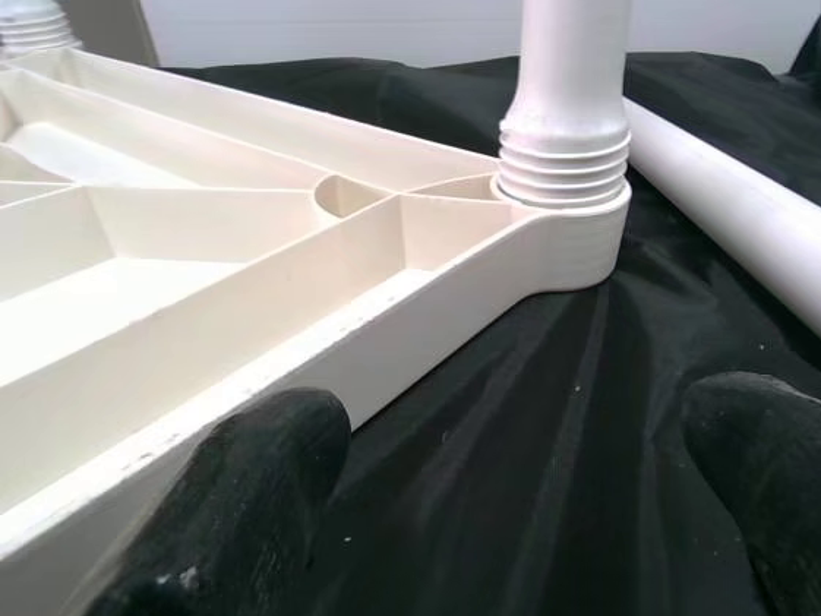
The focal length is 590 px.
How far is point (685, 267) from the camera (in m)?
0.222
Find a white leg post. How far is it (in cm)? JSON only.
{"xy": [564, 128], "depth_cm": 17.9}
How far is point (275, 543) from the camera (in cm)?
6.9
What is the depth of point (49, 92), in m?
0.320
